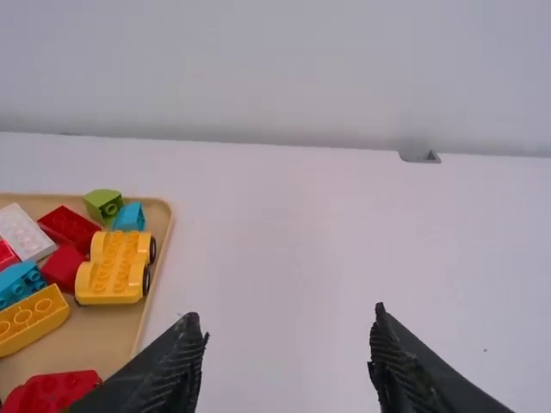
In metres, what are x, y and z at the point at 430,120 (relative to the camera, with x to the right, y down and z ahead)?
(0.243, -0.147, 0.548)

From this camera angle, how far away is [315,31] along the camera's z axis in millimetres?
453

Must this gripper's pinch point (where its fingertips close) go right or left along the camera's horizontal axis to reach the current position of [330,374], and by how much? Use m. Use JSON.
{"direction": "right", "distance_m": 0.041}

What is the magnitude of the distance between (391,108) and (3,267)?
21.09 inches

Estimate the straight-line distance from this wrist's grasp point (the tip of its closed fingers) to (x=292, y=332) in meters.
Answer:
0.239

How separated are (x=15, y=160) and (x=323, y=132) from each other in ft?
1.505

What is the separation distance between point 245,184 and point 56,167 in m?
0.269

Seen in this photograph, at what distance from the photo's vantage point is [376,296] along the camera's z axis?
35.3cm

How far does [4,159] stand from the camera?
1.553ft

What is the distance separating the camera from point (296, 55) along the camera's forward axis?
1.556 feet

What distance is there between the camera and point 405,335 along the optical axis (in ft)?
0.255

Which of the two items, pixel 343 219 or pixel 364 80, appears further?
pixel 364 80

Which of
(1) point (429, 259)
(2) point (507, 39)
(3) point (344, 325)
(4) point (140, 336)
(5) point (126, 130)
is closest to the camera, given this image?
(4) point (140, 336)

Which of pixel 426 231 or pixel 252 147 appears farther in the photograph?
pixel 252 147

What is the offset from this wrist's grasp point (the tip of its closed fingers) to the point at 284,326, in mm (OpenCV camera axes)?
(1, 78, 228)

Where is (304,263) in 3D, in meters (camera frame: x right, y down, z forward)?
(0.024, 0.061, 0.378)

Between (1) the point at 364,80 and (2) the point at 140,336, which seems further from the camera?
(1) the point at 364,80

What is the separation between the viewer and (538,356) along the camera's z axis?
315 millimetres

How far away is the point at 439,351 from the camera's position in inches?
12.34

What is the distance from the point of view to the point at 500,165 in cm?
54.6

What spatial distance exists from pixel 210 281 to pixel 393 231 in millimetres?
232

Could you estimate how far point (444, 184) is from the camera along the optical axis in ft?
1.638

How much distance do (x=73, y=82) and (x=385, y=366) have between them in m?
0.575

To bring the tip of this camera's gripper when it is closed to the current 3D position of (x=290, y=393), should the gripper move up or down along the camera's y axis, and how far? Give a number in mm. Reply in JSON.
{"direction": "down", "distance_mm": 120}

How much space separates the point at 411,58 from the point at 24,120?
603 millimetres

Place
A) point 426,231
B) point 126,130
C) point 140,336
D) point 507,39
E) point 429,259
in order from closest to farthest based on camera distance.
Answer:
point 140,336, point 429,259, point 426,231, point 507,39, point 126,130

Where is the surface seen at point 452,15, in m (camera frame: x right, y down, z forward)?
(0.226, -0.258, 0.443)
